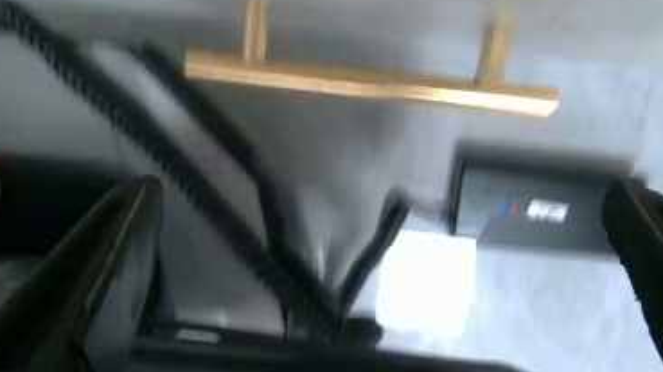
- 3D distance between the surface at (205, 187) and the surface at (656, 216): 384 mm
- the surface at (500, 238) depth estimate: 705 mm
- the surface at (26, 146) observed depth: 487 mm
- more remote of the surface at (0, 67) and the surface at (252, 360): The surface at (0, 67)
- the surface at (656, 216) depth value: 102 mm
